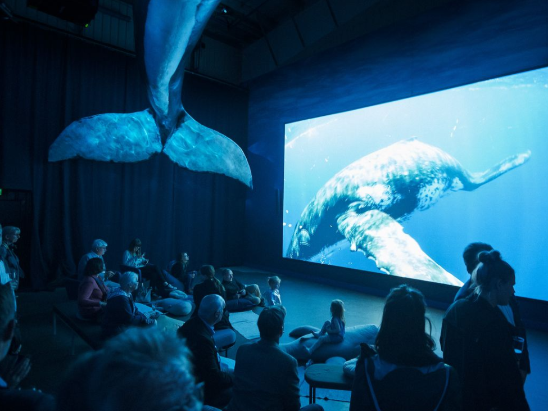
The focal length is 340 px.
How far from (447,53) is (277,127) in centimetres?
447

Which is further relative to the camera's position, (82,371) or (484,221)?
(484,221)

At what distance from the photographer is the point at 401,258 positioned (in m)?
6.15

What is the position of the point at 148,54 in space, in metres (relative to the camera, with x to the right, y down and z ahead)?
(-0.99, -1.18, 2.67)

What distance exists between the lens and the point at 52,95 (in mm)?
6874

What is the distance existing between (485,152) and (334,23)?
4.09m

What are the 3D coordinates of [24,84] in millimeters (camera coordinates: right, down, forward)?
(-4795, -2321, 6550)

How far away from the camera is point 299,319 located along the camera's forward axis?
5.04m

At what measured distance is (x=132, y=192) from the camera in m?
7.99

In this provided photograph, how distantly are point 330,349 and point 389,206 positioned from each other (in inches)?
145

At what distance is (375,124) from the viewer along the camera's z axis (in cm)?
670

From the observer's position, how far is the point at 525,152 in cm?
475

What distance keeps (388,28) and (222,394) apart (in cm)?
699

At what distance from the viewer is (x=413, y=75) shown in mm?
6245

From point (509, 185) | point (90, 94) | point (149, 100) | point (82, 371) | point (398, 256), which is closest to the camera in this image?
point (82, 371)

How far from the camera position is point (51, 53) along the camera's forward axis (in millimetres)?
6831

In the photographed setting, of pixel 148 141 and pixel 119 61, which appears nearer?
pixel 148 141

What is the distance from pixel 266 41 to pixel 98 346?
330 inches

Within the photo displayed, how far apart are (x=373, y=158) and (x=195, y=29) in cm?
503

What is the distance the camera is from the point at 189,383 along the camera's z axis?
607mm

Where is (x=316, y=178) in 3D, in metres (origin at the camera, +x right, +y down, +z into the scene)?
(1.00, -0.63, 7.89)

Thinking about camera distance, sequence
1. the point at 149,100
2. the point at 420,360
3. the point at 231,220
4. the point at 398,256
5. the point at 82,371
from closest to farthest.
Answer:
the point at 82,371 → the point at 420,360 → the point at 149,100 → the point at 398,256 → the point at 231,220

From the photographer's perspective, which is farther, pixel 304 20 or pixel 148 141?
pixel 304 20
